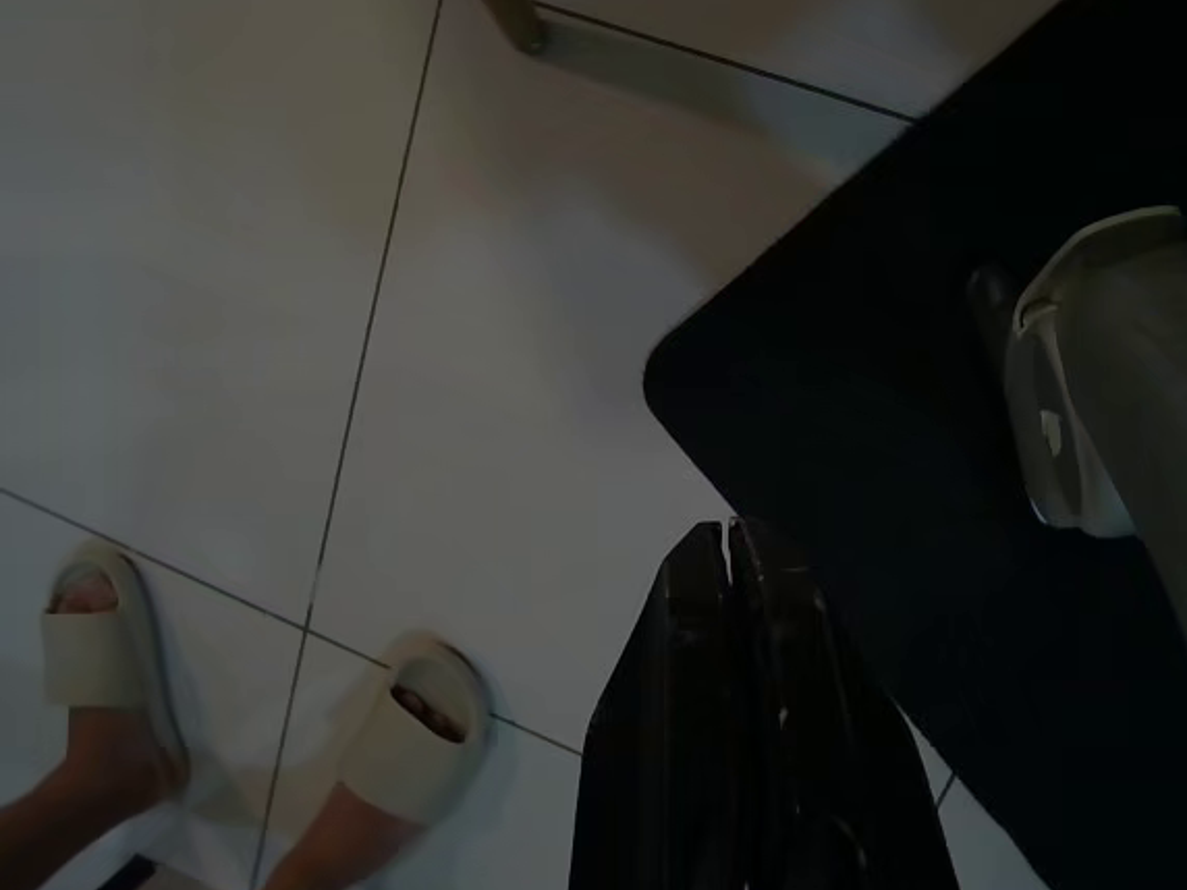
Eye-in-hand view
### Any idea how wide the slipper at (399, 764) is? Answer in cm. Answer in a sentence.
Side to side, the width of the slipper at (399, 764) is about 9.9 cm.

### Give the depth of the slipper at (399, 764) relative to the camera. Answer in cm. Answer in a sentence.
The distance between the camera and the slipper at (399, 764) comes out to 64.7 cm.

